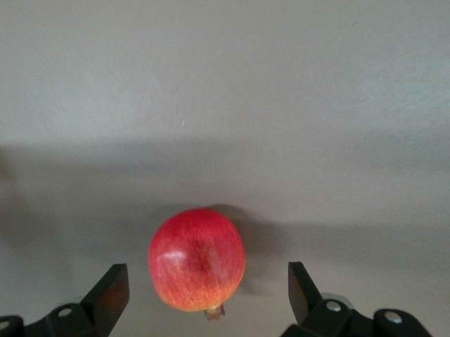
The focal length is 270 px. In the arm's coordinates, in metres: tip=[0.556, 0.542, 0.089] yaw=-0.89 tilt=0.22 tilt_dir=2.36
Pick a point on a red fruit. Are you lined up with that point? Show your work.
Red fruit: pixel (197, 258)
Spot straight below the gripper: (219, 249)
Error right in the picture ≈ -0.014 m
Error up in the picture ≈ -0.004 m
Picture right, in the arm's axes = (cos(yaw), sin(yaw)) = (cos(-0.89), sin(-0.89)) = (0.629, -0.777)
Picture up, in the arm's axes = (-sin(yaw), cos(yaw)) = (0.777, 0.629)
Move = error right × picture right + error up × picture up = -0.014 × (0.629, -0.777) + (-0.004) × (0.777, 0.629) = (-0.012, 0.008) m
New position = tip + move = (0.556, 0.542) + (-0.012, 0.008) = (0.544, 0.550) m
Length of the move = √((-0.012)² + 0.008²) = 0.014 m
Lined up (within 0.02 m)? 0.014 < 0.02, so yes
